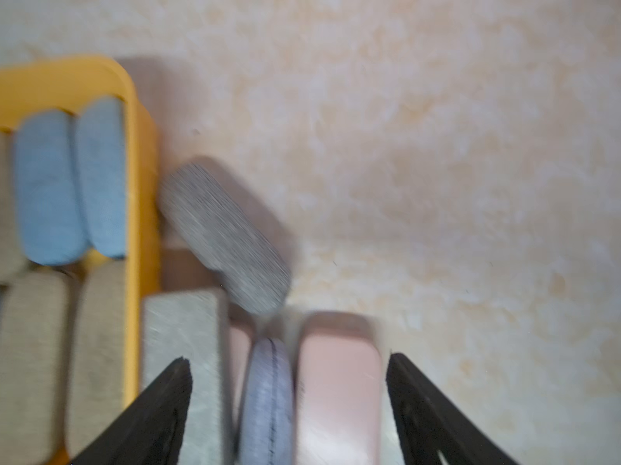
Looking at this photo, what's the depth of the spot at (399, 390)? Looks like 3.8 in.
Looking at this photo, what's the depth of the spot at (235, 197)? Looks like 11.2 in.
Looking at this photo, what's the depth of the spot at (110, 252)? Looks like 9.3 in.
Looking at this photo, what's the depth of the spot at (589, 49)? Looks like 12.7 in.
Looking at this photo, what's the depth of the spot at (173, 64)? Looks like 12.5 in.
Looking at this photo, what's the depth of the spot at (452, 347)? Looks like 10.2 in.
